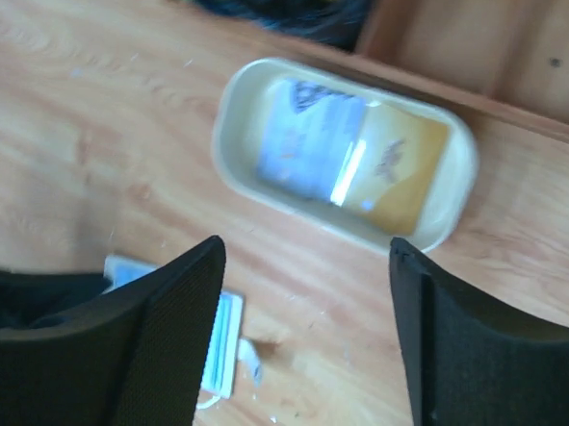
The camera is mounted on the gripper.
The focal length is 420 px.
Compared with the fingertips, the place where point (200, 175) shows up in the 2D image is higher.
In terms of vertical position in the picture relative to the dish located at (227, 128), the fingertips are further down.
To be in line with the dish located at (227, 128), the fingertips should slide 7.1 cm left.
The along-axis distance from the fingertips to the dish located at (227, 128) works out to 17.1 cm.
